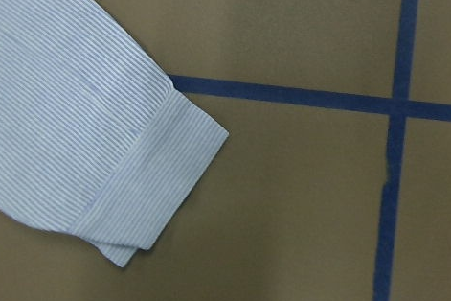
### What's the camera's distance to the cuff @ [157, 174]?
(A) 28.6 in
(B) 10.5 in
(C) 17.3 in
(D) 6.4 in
B

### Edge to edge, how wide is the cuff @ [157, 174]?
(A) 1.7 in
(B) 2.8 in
A

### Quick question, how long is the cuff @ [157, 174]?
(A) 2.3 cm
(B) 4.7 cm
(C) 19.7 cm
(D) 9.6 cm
D

